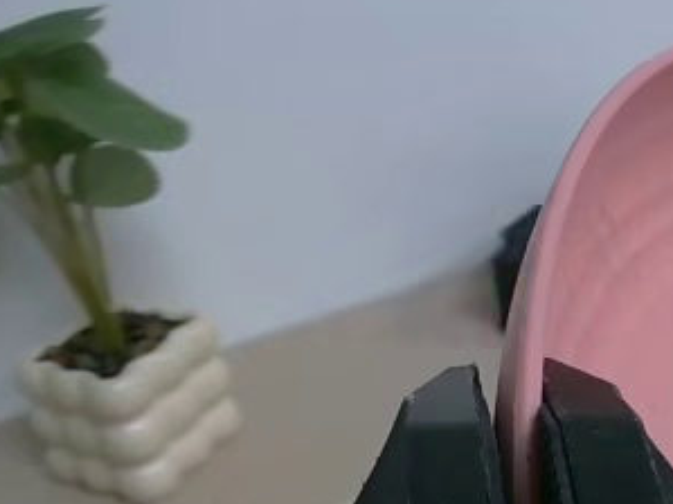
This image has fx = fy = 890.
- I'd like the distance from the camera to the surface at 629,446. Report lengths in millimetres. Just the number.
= 72
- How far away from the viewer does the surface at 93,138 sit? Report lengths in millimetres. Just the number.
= 462
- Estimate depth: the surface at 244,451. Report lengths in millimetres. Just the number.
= 518
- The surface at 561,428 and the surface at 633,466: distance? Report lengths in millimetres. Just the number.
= 7
